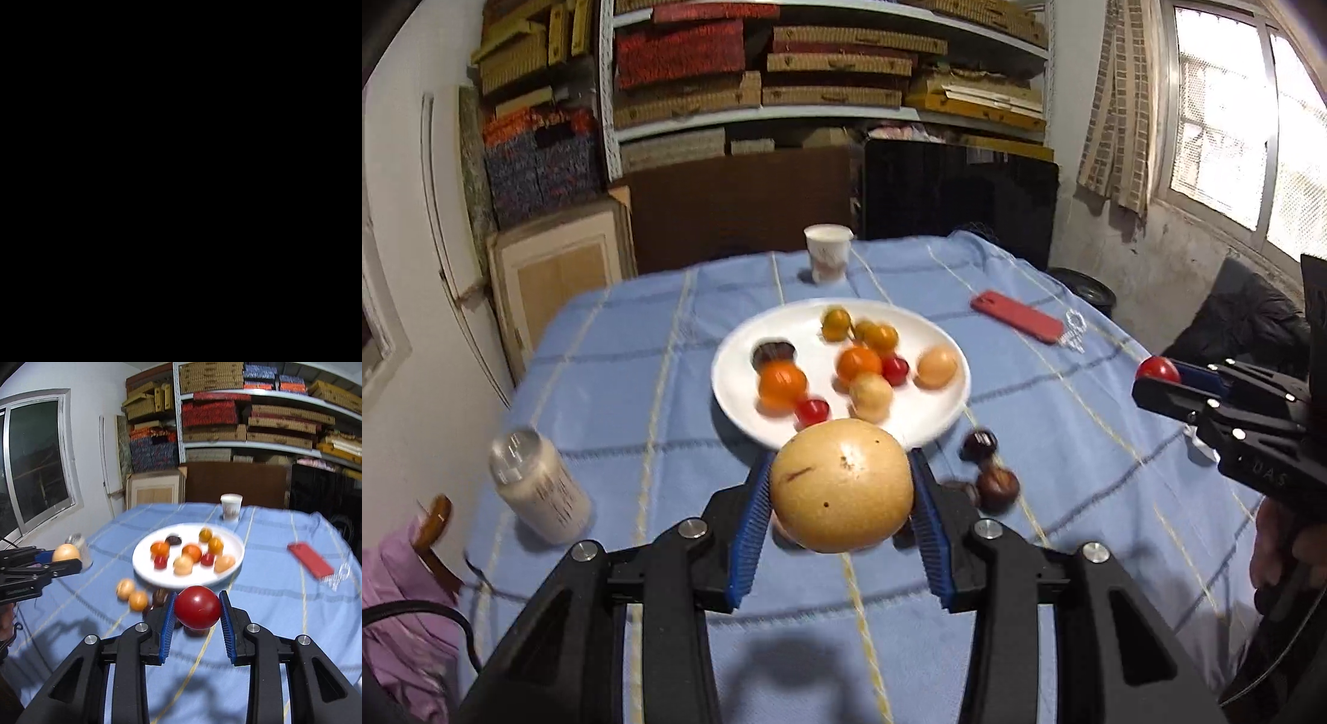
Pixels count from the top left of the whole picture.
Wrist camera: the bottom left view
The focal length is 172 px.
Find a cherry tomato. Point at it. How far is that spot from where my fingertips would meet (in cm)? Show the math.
Where the fingertips would meet: pixel (199, 599), depth: about 12.9 cm
Cherry tomato: pixel (197, 607), depth: about 10.6 cm
Forward = object depth - fingertip depth = 10.6 - 12.9 = -2.3 cm
Right of the fingertips: about -0.1 cm
Down from the fingertips: about -0.1 cm
Total distance = sqrt(forward^2 + right^2 + down^2) = sqrt((-2.3)^2 + (-0.1)^2 + (-0.1)^2) = 2.3 cm
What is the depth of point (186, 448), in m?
1.311
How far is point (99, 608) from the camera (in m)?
0.292
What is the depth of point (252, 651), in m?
0.062
